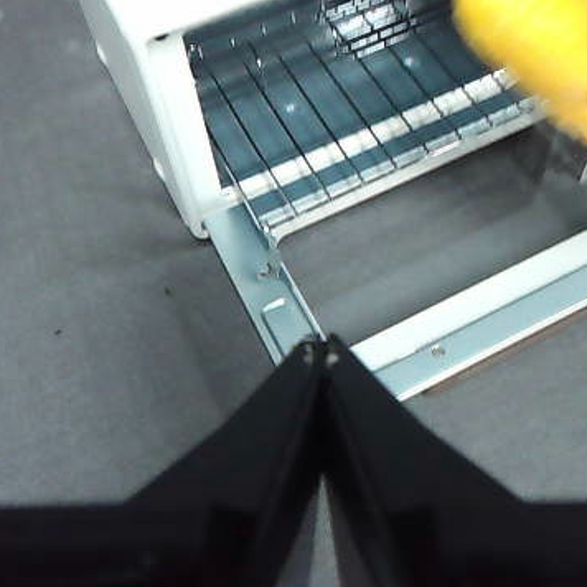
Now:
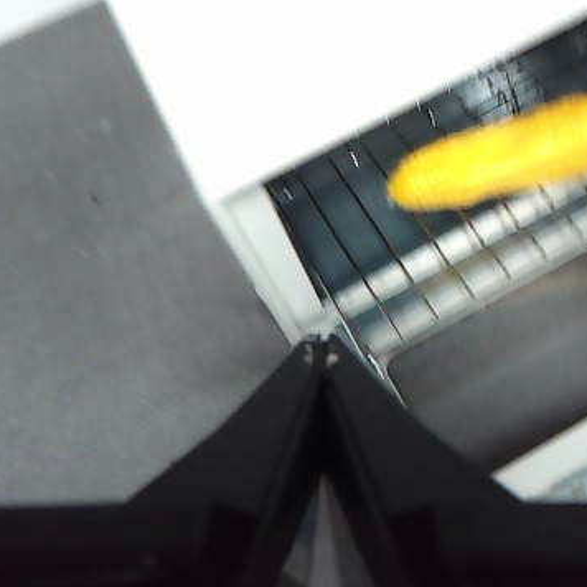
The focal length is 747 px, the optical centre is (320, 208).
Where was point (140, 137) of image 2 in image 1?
[37, 29]
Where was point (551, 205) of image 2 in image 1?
[439, 112]
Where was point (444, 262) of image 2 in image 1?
[343, 157]
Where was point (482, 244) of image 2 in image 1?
[377, 142]
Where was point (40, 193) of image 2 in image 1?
out of view
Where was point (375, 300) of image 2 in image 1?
[270, 187]
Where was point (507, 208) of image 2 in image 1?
[400, 113]
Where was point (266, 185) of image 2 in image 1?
[186, 40]
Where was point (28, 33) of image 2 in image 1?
out of view
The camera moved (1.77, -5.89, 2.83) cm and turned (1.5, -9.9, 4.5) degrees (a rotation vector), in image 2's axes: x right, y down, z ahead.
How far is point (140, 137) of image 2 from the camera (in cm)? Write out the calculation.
Same point in image 1: (37, 29)
Lens distortion: small
Without the rotation = (37, 29) rotated by (-1.5, 9.9, -4.5) degrees = (166, 74)
Disparity in y = 74 - 137 = -63 px
Pixels from centre = 74 - 208 = -134 px
Depth = (focal length · move down - pixels from centre · move ahead) / disparity = (747 · (-5.89) - (-134) · 2.83) / (-63) = (-4399.83 - (-379.22)) / (-63) = -4020.61 / (-63) = 63.8 cm
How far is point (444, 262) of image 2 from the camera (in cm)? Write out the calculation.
Same point in image 1: (343, 157)
Lens distortion: small
Without the rotation = (343, 157) rotated by (-1.5, 9.9, -4.5) degrees = (471, 169)
Disparity in y = 169 - 262 = -93 px
Pixels from centre = 169 - 208 = -39 px
Depth = (focal length · move down - pixels from centre · move ahead) / disparity = (747 · (-5.89) - (-39) · 2.83) / (-93) = (-4399.83 - (-110.37)) / (-93) = -4289.46 / (-93) = 46.1 cm
